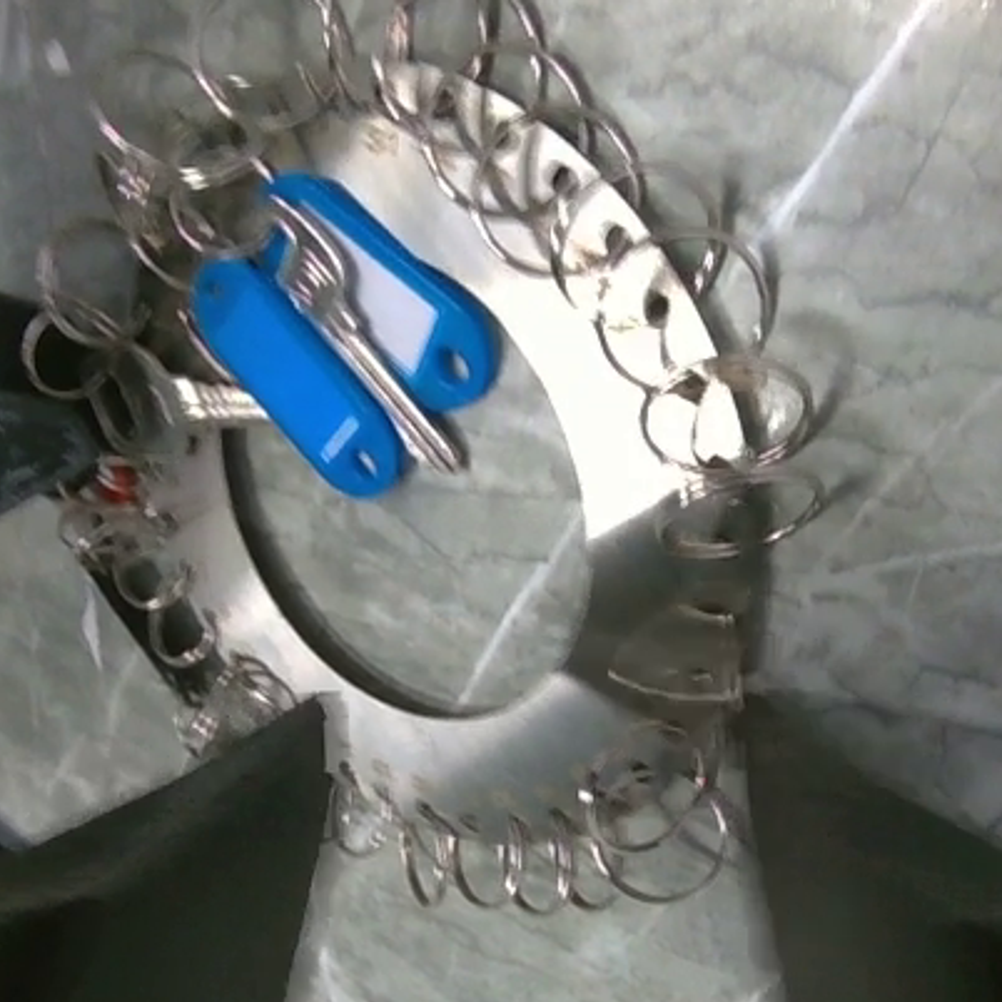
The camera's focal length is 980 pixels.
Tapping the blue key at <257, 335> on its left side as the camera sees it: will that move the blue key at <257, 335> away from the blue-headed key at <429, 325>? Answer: no
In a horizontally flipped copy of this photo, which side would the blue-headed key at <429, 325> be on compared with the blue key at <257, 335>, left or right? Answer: left
